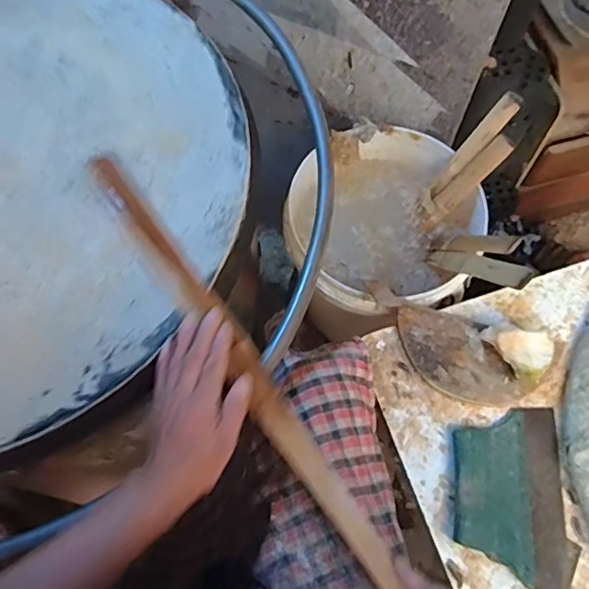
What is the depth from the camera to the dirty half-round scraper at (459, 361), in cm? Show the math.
Opposite edges: (408, 305), (494, 406)
Real size across the view ~ 16.3 cm
Apparent size = sqrt((494 - 408)**2 + (406 - 305)**2) = 133 px
Focal length ~ 550 px
Depth = focal length * real size / apparent size = 550 * 16.3 / 133 = 67.4 cm
